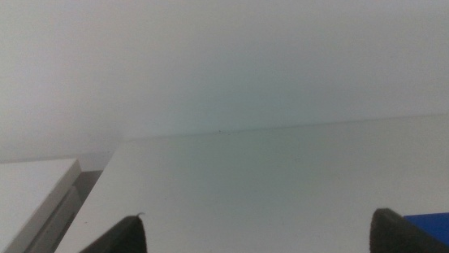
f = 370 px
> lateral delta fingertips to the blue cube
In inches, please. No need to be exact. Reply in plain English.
It's 6in right.
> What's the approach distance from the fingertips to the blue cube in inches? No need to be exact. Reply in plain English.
6in or so.
